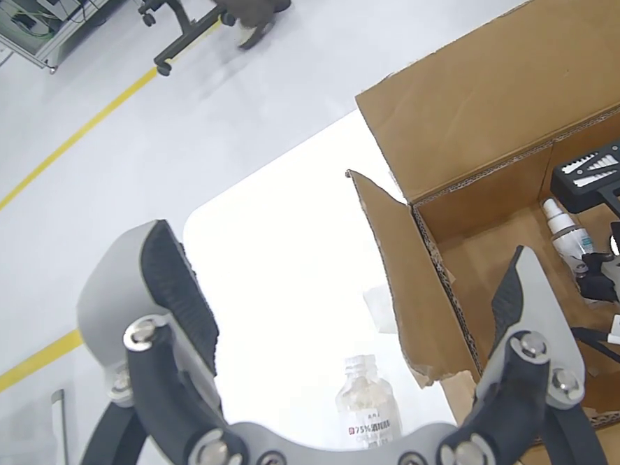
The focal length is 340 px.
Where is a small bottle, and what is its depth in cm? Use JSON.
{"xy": [365, 402], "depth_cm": 45.3}
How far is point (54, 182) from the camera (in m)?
2.18
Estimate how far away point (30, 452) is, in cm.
149.9
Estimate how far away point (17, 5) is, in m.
2.35
